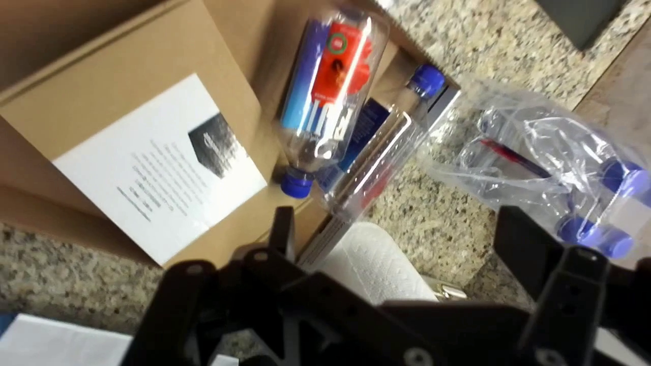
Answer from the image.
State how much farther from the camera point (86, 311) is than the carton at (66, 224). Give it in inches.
3.2 inches more distance.
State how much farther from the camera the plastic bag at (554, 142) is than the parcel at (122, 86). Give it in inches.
2.1 inches more distance.
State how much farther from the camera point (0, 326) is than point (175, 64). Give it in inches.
3.3 inches more distance.
